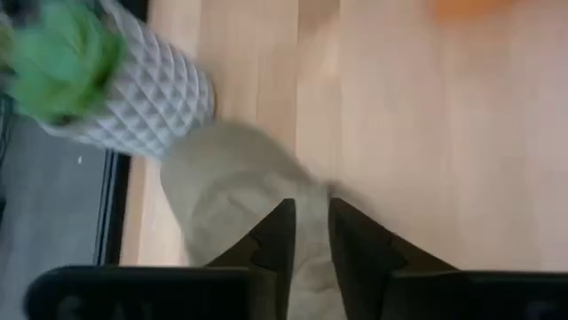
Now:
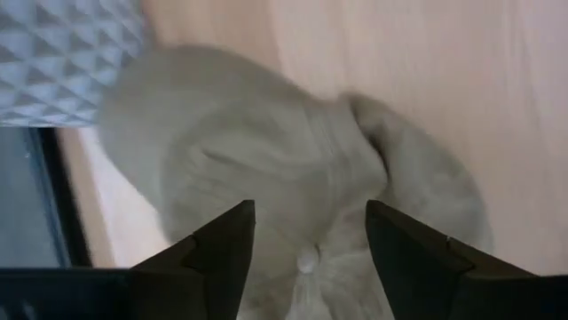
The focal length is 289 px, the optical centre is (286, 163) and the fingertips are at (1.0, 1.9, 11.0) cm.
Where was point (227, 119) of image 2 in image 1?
[248, 178]
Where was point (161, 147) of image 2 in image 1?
[200, 187]
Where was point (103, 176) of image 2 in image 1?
[151, 198]
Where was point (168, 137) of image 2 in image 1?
[207, 181]
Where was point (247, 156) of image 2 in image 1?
[253, 205]
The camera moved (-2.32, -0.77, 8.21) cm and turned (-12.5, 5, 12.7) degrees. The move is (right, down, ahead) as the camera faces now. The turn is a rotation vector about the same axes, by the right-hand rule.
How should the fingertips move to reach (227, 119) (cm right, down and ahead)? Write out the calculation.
In image 1: (248, 178)
Lens distortion: small
Corrected for the turn = (248, 178) rotated by (12.5, -5, -12.7) degrees = (219, 126)
Disparity in x = 219 - 227 = -8 px, too small to triangulate
Depth ≈ 18.3 cm
Right of the camera = (x - centre x) * depth / focal length = (227 - 286) * 18.3 / 289 = -3.7 cm
Down from the camera = (y - centre y) * depth / focal length = (119 - 163) * 18.3 / 289 = -2.8 cm
From the fingertips = (right, down, depth) - fingertips = (-3.7, -2.8, 18.3) - (1.0, 1.9, 11.0) = (-4.7, -4.7, 7.3) cm
Is that point where the fingertips would close? no
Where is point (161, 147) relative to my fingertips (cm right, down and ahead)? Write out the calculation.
In image 1: (200, 187)
Lens distortion: small, but the parallax is too slight for a reliable depth
Depth ≈ 19.7 cm
Right of the camera = (x - centre x) * depth / focal length = (161 - 286) * 19.7 / 289 = -8.5 cm
Down from the camera = (y - centre y) * depth / focal length = (147 - 163) * 19.7 / 289 = -1.1 cm
From the fingertips = (right, down, depth) - fingertips = (-8.5, -1.1, 19.7) - (1.0, 1.9, 11.0) = (-9.5, -3.0, 8.7) cm
Is that point where the fingertips would close? no
